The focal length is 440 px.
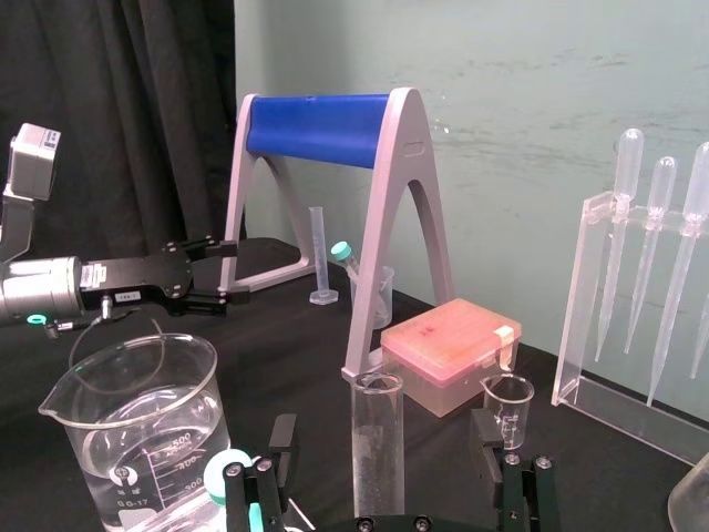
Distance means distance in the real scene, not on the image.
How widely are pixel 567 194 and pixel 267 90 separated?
93.6 centimetres

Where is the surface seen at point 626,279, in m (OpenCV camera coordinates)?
(0.385, 0.010, 0.623)

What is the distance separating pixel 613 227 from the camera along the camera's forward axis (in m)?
0.341

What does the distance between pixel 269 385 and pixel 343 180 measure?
75.8 centimetres

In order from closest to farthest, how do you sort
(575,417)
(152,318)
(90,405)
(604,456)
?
(90,405) < (604,456) < (575,417) < (152,318)

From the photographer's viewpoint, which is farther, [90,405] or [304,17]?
[304,17]

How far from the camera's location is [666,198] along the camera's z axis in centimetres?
31.1

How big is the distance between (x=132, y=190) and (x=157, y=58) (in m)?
0.354

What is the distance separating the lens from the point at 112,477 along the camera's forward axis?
0.791 feet

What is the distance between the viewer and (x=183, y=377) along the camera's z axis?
0.311 m

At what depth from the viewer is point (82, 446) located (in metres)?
0.239

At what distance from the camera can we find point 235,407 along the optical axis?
418 mm

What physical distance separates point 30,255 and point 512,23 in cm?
119.3

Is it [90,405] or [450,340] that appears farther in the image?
[450,340]

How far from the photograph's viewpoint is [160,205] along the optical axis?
3.367ft

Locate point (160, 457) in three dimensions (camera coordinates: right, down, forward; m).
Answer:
(-0.112, 0.104, 0.245)

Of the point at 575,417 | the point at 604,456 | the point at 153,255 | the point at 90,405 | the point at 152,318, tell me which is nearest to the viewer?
the point at 90,405

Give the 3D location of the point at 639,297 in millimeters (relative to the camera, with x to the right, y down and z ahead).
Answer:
(222, 19, 341)

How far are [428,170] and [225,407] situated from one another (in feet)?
0.984

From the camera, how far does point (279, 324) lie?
0.564m

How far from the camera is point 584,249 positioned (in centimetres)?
34.3

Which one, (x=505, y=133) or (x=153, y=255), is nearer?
(x=153, y=255)

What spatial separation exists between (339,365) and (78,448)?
0.269 meters
